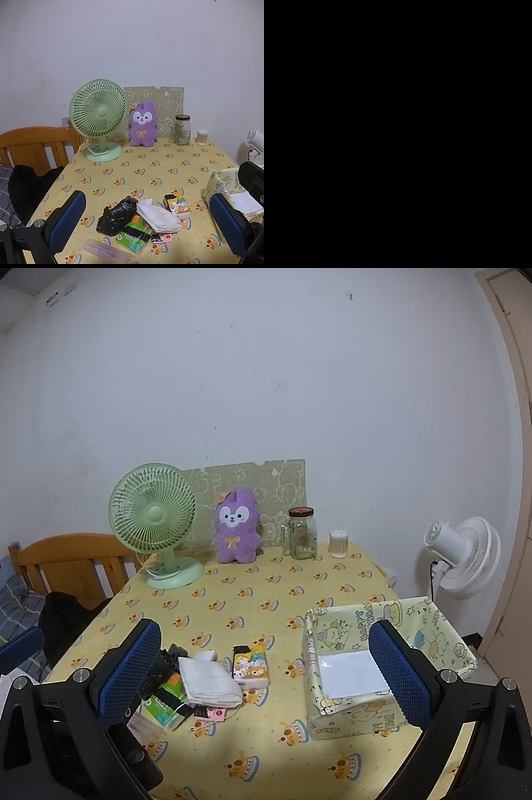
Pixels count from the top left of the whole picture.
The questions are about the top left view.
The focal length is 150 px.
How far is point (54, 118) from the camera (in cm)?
73.2
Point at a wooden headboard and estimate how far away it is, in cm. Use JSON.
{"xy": [31, 144], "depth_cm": 75.7}
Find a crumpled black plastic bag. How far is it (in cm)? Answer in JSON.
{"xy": [115, 214], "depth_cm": 27.5}
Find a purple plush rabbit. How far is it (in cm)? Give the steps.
Position in the image: (143, 124)
Edges: (142, 101), (143, 146)
Size in pixels = √((143 - 142)² + (146 - 101)²) = 45 px
Physical size ≈ 22.6 cm
Depth = focal length · physical size / size in pixels = 150 · 22.6 / 45 = 75.3 cm
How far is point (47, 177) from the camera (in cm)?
81.5
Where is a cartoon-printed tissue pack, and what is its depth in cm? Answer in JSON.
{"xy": [177, 204], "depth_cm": 34.3}
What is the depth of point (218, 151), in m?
0.657
